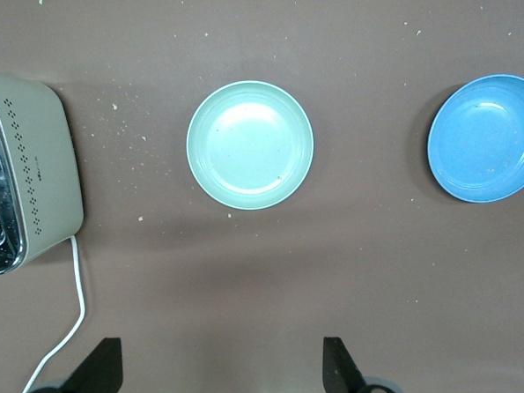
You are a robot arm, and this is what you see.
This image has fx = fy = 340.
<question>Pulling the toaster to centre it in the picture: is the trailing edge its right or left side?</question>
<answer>left</answer>
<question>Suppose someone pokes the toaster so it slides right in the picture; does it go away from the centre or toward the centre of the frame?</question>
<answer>toward the centre</answer>
